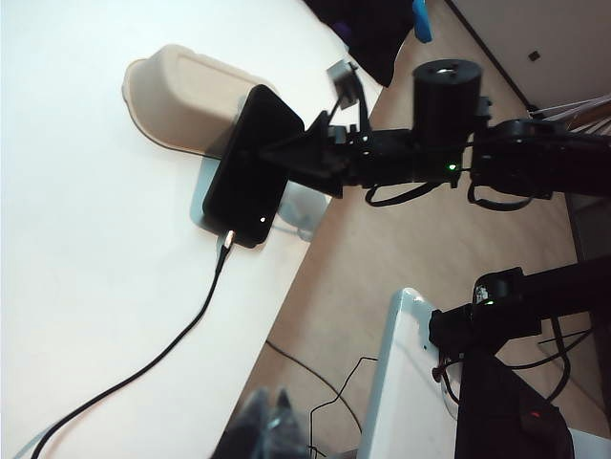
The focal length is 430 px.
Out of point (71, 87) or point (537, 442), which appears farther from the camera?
point (537, 442)

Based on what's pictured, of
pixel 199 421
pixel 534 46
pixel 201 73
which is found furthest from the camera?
pixel 534 46

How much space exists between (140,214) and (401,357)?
1.212ft

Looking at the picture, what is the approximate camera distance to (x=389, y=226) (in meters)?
2.102

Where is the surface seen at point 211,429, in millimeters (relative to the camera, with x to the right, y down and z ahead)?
(-85, 165, 362)

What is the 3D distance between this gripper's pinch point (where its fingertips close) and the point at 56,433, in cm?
27.3

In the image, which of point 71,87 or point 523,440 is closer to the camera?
point 71,87

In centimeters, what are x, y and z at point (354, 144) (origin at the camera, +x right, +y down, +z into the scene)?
(4.2, -8.7, 44.0)

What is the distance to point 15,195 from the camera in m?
0.337

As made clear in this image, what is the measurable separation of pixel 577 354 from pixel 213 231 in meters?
3.198

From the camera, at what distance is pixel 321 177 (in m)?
0.486

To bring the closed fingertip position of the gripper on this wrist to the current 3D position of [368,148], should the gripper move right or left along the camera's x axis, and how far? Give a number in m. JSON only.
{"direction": "right", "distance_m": 0.065}

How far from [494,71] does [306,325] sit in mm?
3019

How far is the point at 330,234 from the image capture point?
1.770 m

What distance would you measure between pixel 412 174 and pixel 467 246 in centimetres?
228.8

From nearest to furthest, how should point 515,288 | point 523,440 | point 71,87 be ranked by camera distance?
point 71,87 → point 515,288 → point 523,440

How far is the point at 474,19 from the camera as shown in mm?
3324

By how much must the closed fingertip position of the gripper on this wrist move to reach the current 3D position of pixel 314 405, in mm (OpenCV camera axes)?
(12, 512, 1271)

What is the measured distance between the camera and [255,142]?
472 mm

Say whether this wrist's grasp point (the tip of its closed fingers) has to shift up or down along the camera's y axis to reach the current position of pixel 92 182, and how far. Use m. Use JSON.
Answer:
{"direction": "up", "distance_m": 0.081}

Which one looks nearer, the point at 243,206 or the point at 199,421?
the point at 199,421

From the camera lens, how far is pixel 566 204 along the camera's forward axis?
3953 mm

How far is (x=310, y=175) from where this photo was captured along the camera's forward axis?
0.485m

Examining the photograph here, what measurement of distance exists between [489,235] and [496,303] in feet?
8.143

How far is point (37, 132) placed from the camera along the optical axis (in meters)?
0.370

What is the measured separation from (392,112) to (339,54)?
1.316m

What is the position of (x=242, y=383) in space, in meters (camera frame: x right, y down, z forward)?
(-0.065, 0.141, 0.399)
